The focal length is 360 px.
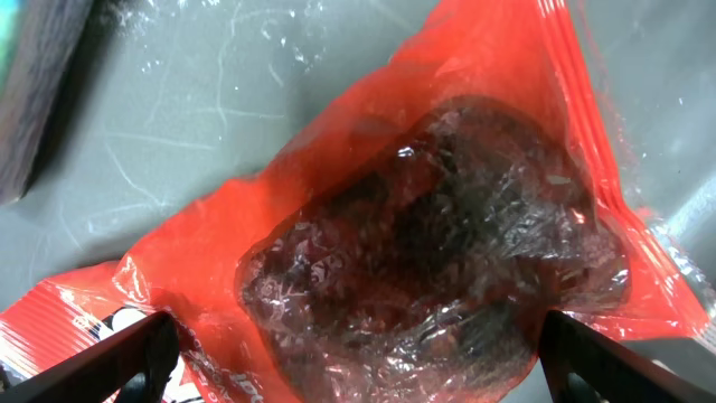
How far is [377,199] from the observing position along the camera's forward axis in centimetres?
8.5

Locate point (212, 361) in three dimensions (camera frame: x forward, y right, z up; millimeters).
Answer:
(95, -39, -42)

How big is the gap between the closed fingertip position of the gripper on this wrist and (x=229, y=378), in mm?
36

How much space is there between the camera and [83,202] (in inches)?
3.87

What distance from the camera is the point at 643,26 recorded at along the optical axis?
0.088m

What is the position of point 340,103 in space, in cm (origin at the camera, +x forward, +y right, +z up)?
(9.0, -0.4, 2.4)

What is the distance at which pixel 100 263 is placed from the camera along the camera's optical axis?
0.341 feet

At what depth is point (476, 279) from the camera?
0.087m

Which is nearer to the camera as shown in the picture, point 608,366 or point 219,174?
point 608,366

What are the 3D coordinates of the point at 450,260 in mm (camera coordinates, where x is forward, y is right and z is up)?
(87, 22, -14)

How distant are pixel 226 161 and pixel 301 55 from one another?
3.4cm

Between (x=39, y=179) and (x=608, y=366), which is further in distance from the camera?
(x=39, y=179)

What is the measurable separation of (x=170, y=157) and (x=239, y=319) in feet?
0.151

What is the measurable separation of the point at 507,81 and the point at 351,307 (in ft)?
0.211

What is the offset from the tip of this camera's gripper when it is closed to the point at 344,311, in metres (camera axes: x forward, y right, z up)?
(-0.008, -0.003, 0.008)

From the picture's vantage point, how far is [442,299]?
87mm

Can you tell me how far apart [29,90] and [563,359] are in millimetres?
135

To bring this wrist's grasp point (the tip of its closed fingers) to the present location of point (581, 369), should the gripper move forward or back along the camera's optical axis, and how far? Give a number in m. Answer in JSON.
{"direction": "back", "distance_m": 0.017}

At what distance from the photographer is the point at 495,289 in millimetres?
88

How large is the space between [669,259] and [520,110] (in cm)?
6.8

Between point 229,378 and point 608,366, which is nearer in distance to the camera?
point 608,366

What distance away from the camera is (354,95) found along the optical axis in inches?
3.50

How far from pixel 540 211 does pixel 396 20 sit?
2.25 inches

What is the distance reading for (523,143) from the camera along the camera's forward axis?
8.6 cm

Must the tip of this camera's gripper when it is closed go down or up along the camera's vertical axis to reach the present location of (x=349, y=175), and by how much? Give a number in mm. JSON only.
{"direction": "up", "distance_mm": 40}
